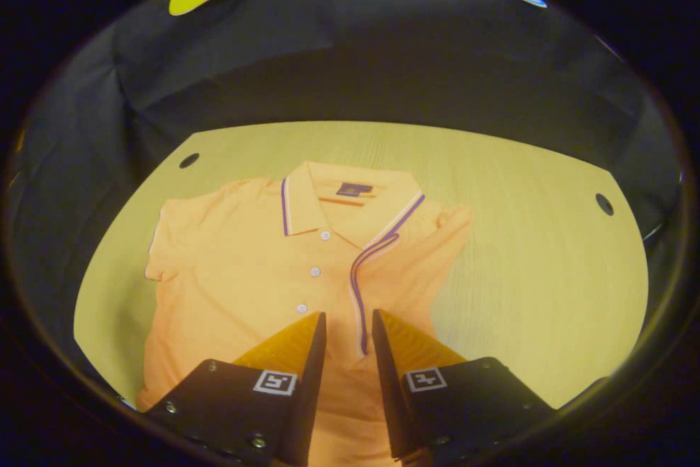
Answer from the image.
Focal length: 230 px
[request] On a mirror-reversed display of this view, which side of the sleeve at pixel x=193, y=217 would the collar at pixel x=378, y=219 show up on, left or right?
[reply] left
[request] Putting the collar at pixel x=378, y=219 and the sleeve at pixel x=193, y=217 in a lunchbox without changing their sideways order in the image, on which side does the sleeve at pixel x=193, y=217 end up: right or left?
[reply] left
